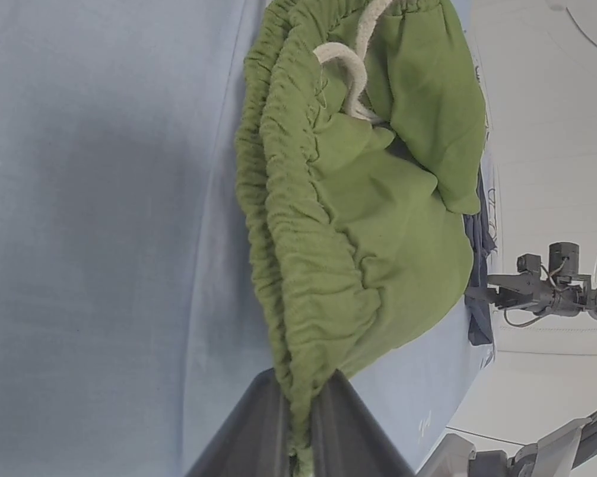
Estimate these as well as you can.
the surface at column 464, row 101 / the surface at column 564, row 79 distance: 1126 millimeters
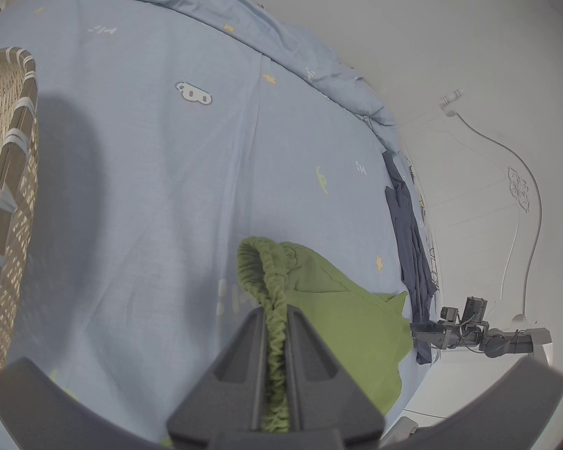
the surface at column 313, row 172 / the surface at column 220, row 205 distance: 177 millimeters
